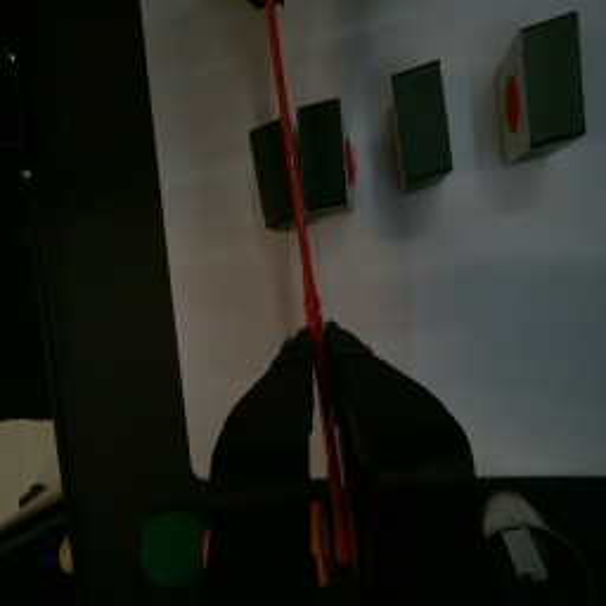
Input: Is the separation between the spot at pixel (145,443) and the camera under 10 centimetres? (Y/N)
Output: N
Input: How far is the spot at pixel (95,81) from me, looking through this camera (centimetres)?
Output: 24.1 centimetres
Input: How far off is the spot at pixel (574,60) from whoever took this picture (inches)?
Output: 5.7 inches
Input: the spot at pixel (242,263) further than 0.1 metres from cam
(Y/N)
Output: Y
